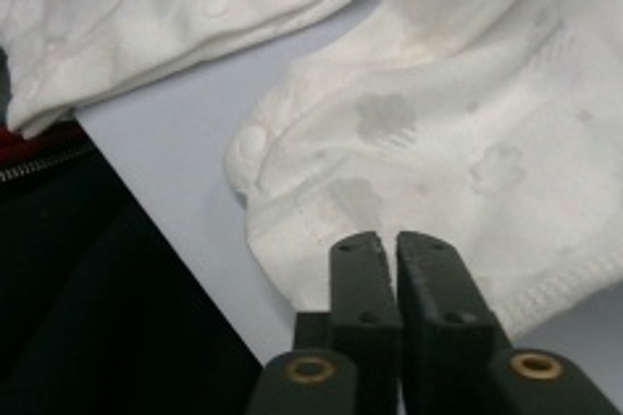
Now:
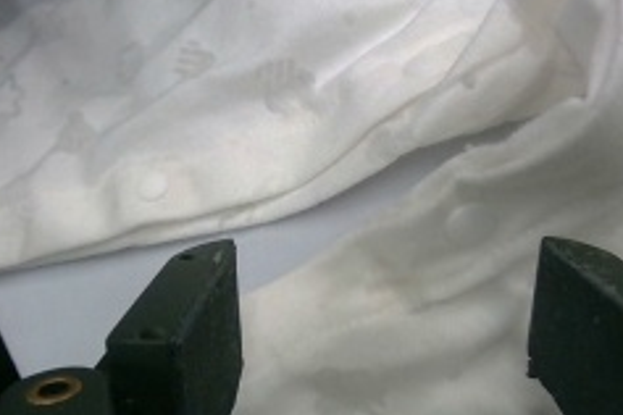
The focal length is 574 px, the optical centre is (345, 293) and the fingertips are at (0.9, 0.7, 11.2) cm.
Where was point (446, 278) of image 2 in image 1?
[466, 21]
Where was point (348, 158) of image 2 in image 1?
out of view
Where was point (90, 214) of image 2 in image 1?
[166, 36]
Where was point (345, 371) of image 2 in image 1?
[382, 95]
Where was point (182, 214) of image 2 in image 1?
[243, 24]
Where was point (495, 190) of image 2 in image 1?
out of view
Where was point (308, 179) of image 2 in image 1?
out of view
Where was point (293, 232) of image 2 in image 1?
[337, 26]
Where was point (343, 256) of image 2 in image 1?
[380, 19]
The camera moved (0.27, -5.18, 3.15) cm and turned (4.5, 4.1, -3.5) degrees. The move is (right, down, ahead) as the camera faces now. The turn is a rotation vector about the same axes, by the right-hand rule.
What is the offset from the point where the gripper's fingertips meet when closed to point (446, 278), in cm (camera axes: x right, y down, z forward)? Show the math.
Same point in image 1: (466, 21)
Lens distortion: small
With the camera's turn undone = (466, 21) rotated by (-4.5, -4.1, 3.5) degrees = (435, 84)
Disparity in y = 84 - 278 = -194 px
Pixels from centre = 84 - 293 = -209 px
Depth = (focal length * move down - pixels from centre * move ahead) / disparity = (574 * (-5.18) - (-209) * 3.15) / (-194) = (-2973.32 - (-658.35)) / (-194) = -2314.97 / (-194) = 11.9 cm
Right of the camera = (x - centre x) * depth / focal length = (446 - 345) * 11.9 / 574 = 2.1 cm
Down from the camera = (y - centre y) * depth / focal length = (278 - 293) * 11.9 / 574 = -0.3 cm
From the fingertips = (right, down, depth) - fingertips = (2.1, -0.3, 11.9) - (0.9, 0.7, 11.2) = (1.2, -1.0, 0.7) cm
If I closed now, would that point be between the fingertips? maybe
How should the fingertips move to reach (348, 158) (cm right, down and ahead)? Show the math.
Same point in image 1: out of view, so can't triangulate
Estimated depth ≈ 13.7 cm
Right of the camera = (x - centre x) * depth / focal length = (348 - 345) * 13.7 / 574 = 0.1 cm
Down from the camera = (y - centre y) * depth / focal length = (158 - 293) * 13.7 / 574 = -3.2 cm
From the fingertips = (right, down, depth) - fingertips = (0.1, -3.2, 13.7) - (0.9, 0.7, 11.2) = (-0.8, -3.9, 2.5) cm
If I closed now, would that point be between the fingertips? no
